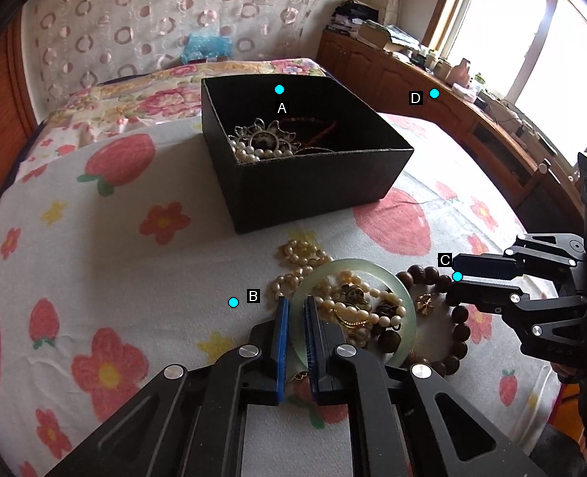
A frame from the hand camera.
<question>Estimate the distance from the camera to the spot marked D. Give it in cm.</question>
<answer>99.9 centimetres</answer>
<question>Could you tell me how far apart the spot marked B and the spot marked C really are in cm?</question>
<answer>17.5 centimetres</answer>
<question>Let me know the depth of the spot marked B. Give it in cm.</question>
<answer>12.6 centimetres</answer>
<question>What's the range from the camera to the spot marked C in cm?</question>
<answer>16.7 centimetres</answer>
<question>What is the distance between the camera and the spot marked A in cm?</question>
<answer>19.3 centimetres</answer>
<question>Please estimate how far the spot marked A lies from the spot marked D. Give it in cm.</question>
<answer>131.6 centimetres</answer>
